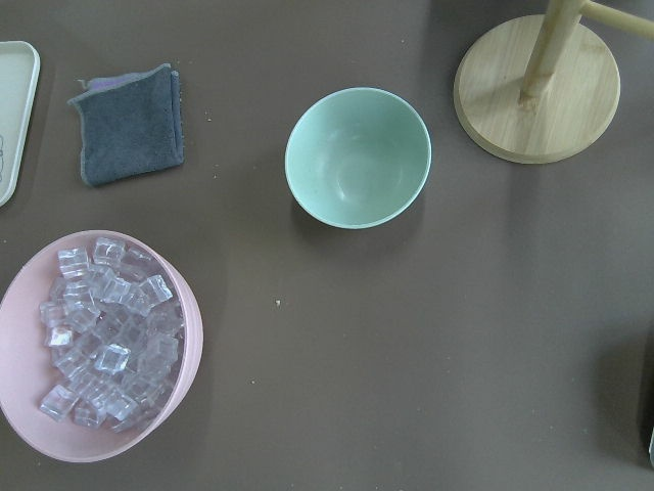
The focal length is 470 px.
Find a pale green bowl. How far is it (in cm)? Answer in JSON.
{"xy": [360, 147], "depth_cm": 47.7}
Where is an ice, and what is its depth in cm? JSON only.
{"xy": [59, 399], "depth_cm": 44.9}
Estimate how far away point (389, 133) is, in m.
0.459
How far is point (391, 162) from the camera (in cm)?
46.7
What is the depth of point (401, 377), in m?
0.443
